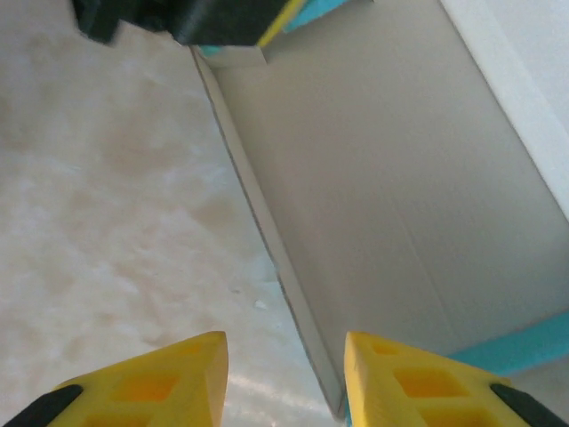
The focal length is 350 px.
Tell me the distance from the camera to the spot at (x=391, y=192). Report lengths in inches.
=> 7.1
Depth-wise, which is further back, the spot at (x=380, y=229) or the spot at (x=422, y=403)?
=> spot at (x=380, y=229)
Which object has the greater depth, the spot at (x=331, y=69) or the spot at (x=52, y=53)?
=> spot at (x=52, y=53)
What's the range from the camera to the spot at (x=243, y=193)? Report lengths in inches.
=> 7.9
The spot at (x=327, y=253) is how far from the camera? Report lengths in inches.
=> 7.2
